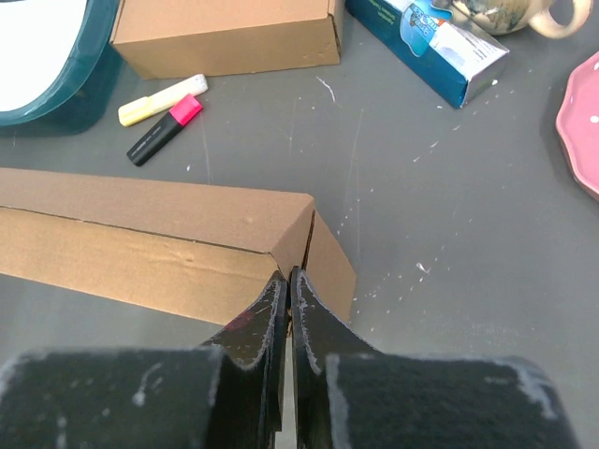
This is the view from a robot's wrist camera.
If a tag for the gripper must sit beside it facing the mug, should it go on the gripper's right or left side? right
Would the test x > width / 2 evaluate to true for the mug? yes
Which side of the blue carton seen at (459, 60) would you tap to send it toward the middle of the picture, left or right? right
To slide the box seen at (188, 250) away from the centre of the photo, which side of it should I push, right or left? right
